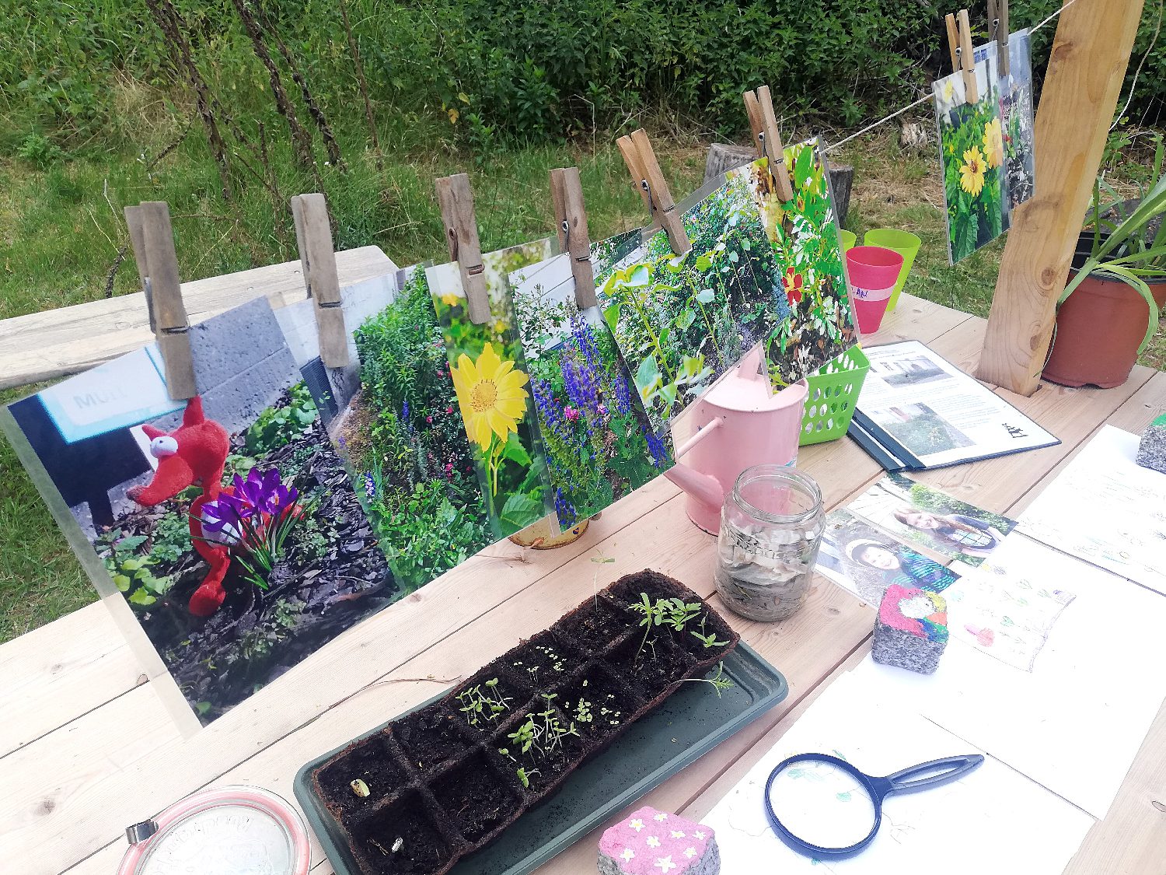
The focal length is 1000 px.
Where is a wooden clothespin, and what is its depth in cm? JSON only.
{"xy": [163, 294], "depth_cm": 40.2}
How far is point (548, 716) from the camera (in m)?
0.526
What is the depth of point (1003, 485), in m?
0.751
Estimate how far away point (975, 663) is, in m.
0.593
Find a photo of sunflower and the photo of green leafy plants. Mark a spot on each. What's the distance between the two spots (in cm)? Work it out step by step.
Photo of sunflower: pixel (972, 158), depth ≈ 74.3 cm
Photo of green leafy plants: pixel (412, 442), depth ≈ 48.0 cm
Difference in the image plane ≈ 42.5 cm
Depth difference = 74.3 - 48.0 = 26.3 cm
Total distance = sqrt(difference in the image plane^2 + depth difference^2) = sqrt(42.5^2 + 26.3^2) = 50.0 cm
